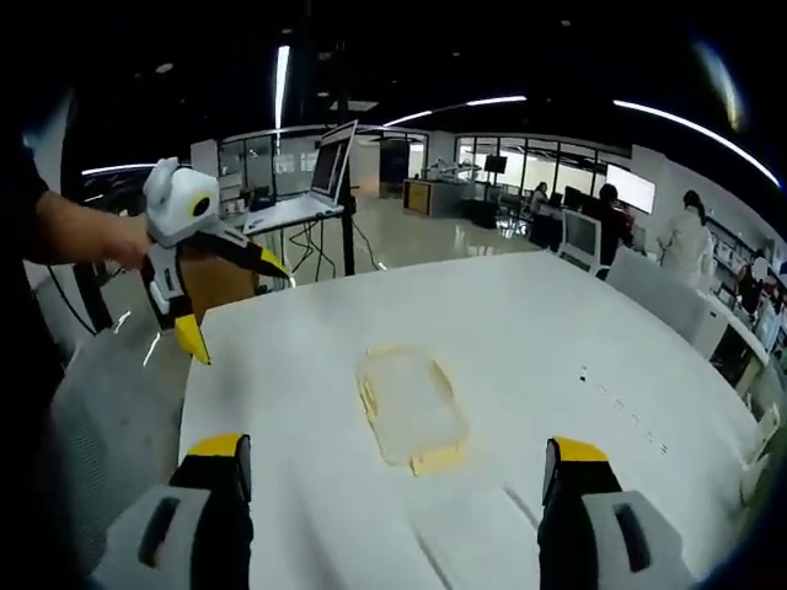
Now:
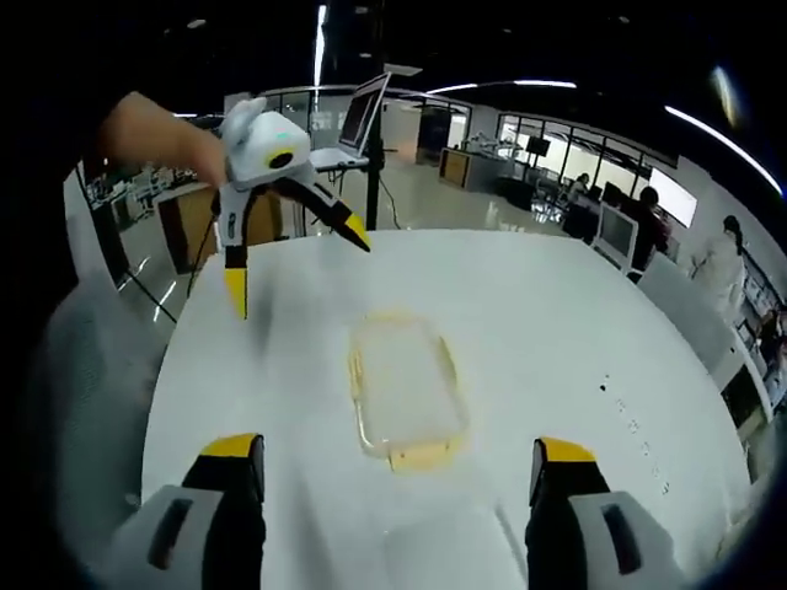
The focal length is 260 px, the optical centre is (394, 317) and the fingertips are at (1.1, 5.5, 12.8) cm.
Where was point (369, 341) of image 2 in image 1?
[374, 372]
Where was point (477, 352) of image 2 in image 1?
[467, 368]
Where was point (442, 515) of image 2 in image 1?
[461, 503]
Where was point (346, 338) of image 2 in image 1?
[351, 373]
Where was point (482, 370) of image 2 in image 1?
[474, 382]
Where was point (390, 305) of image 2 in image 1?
[384, 340]
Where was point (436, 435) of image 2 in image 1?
[445, 441]
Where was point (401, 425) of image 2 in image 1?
[413, 438]
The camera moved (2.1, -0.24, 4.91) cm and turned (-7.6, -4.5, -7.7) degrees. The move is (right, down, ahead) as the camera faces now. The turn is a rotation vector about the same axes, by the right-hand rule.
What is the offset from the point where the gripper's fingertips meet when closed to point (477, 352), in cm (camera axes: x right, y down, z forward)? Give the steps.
In image 1: (467, 368)
Lens distortion: small
With the camera's turn undone = (467, 368) rotated by (7.6, 4.5, 7.7) degrees = (483, 344)
Disparity in y = 344 - 352 = -8 px, too small to triangulate
Estimated depth ≈ 31.7 cm
Right of the camera ≈ 10.5 cm
Down from the camera ≈ 4.4 cm
Offset = (right, down, depth) - fingertips = (10.5, 4.4, 31.7) - (1.1, 5.5, 12.8) = (9.4, -1.1, 18.9) cm
Between the fingers? no
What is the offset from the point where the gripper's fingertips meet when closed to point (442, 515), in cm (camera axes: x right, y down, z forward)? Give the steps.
In image 1: (461, 503)
Lens distortion: large, but it mostly cancels out here
With the camera's turn undone = (461, 503) rotated by (7.6, 4.5, 7.7) degrees = (455, 466)
Disparity in y = 466 - 515 = -49 px
Pixels from centre = 466 - 317 = 149 px
Depth = (focal length * move down - pixels from centre * move ahead) / disparity = (260 * (-0.24) - 149 * 4.91) / (-49) = (-62.4 - 731.59) / (-49) = -793.99 / (-49) = 16.2 cm
Right of the camera ≈ 3.8 cm
Down from the camera ≈ 16.0 cm
Offset = (right, down, depth) - fingertips = (3.8, 16.0, 16.2) - (1.1, 5.5, 12.8) = (2.7, 10.5, 3.4) cm
Between the fingers? no
